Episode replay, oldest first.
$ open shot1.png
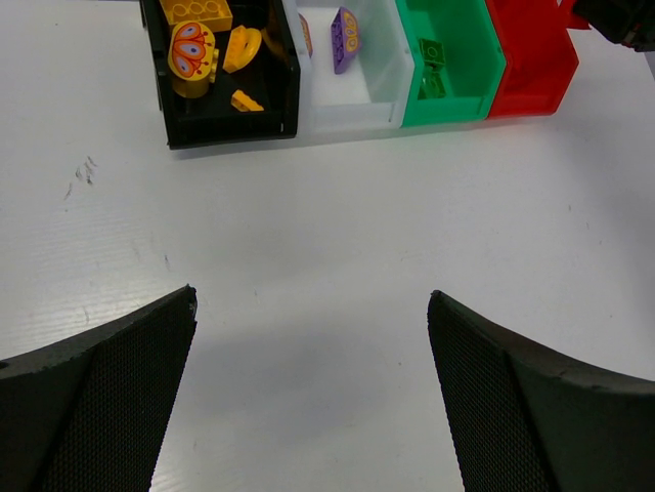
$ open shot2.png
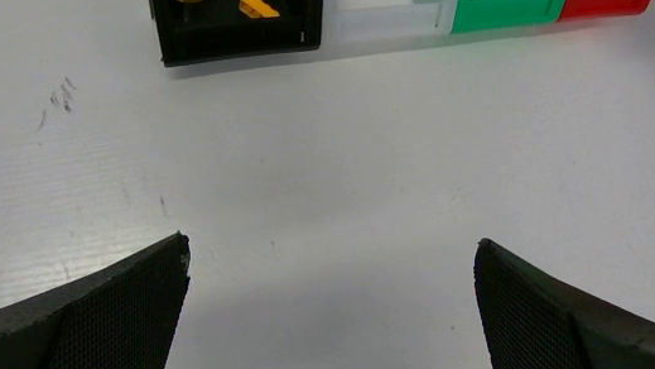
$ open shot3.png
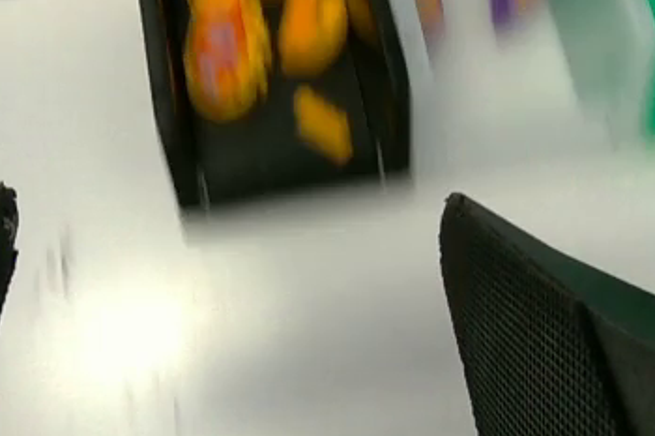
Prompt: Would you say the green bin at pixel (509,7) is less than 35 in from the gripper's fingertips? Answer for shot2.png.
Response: yes

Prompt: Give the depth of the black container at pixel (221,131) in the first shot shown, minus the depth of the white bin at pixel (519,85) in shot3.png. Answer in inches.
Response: -2.2 in

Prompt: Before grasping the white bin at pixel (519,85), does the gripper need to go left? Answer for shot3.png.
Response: no

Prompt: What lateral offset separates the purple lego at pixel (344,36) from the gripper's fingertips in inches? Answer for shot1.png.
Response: right 0.8 in

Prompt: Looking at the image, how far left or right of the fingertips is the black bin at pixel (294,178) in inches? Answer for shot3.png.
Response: right 1.0 in

